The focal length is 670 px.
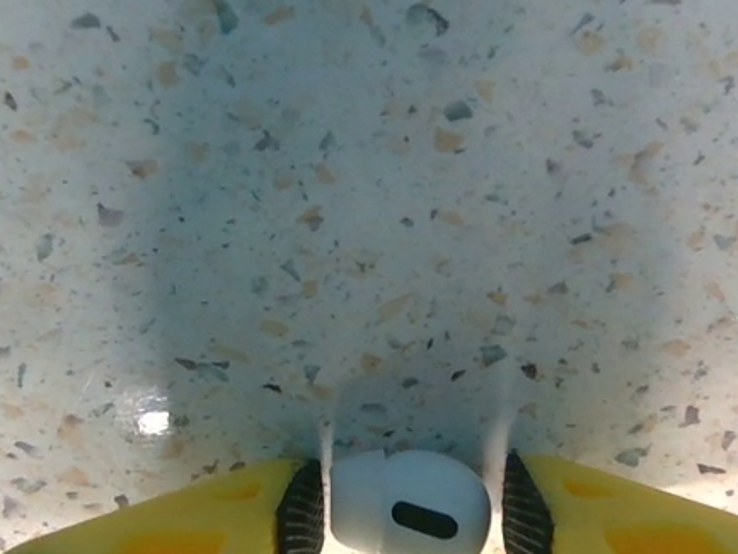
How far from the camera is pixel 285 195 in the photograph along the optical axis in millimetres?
78

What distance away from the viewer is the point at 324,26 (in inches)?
2.77

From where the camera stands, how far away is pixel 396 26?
7.0 centimetres

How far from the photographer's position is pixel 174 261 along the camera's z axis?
82mm

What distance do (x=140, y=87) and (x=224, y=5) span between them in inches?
0.51

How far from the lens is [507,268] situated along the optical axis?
3.21 inches

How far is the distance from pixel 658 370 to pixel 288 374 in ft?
0.160

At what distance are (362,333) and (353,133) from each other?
25 mm

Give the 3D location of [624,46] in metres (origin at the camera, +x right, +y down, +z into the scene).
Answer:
(0.028, -0.025, 0.071)

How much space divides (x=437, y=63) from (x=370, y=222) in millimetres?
20

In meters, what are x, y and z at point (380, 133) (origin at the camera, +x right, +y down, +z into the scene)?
(0.001, -0.016, 0.075)

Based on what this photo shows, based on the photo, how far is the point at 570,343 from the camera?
3.38 inches

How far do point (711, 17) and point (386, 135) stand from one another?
38 millimetres

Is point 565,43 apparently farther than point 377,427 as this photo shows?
No

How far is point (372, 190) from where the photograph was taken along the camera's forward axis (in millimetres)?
78

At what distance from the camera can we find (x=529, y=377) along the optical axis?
0.288 feet

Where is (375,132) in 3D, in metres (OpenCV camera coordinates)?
(0.001, -0.016, 0.075)

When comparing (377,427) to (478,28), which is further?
(377,427)

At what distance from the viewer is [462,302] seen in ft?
0.274

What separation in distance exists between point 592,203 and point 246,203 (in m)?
0.041
